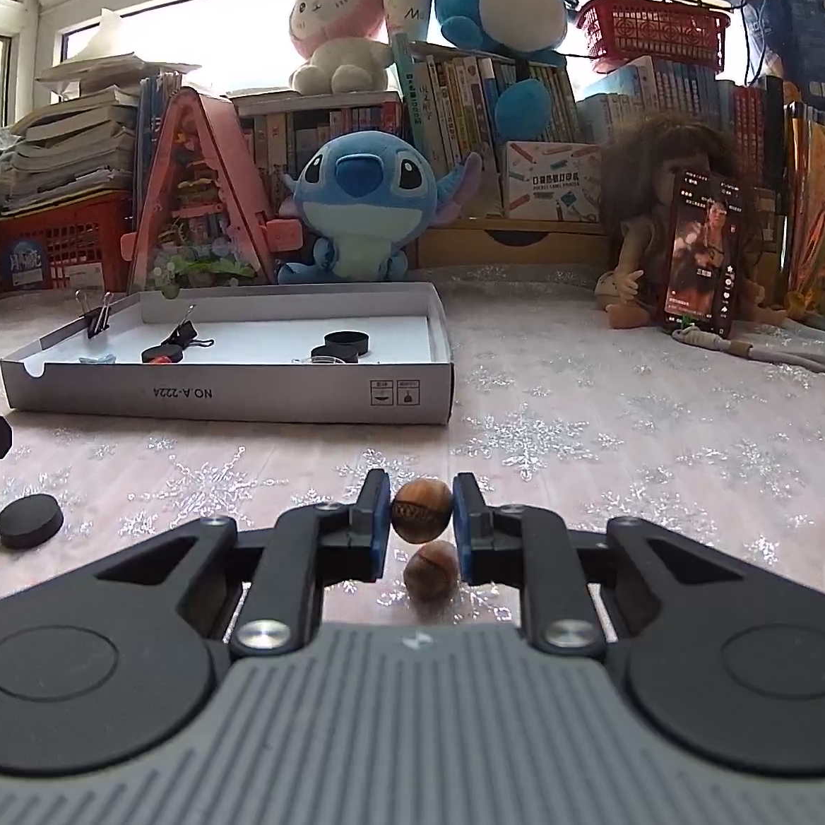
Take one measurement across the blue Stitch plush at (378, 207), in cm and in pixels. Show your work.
True span ≈ 19.9 cm
Edge pixels: (282, 207), (459, 207)
Span in pixels = 459 − 282 = 177 px
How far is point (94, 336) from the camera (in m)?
0.394
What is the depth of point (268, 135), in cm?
61.1
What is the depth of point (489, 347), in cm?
41.3
